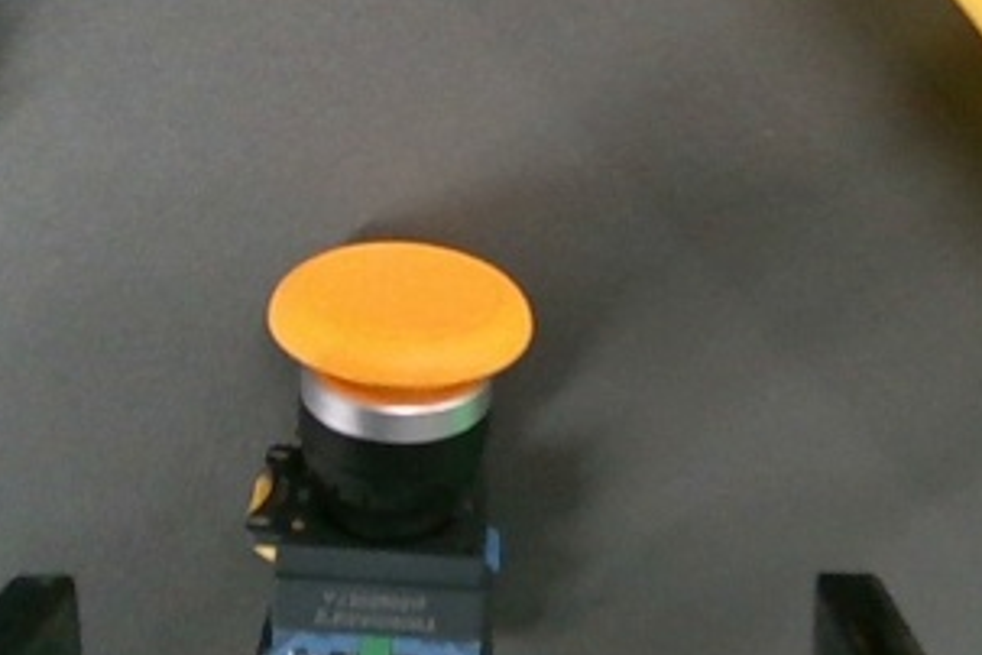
[request] Quick check: width of the orange-yellow-capped button at (400, 319), in inches? Tell me briefly.
[reply] Probably around 1.5 inches.
[request] Give the depth of the orange-yellow-capped button at (400, 319) relative to the camera. Give it in inches. Tell me briefly.
[reply] Estimated at 7.2 inches.
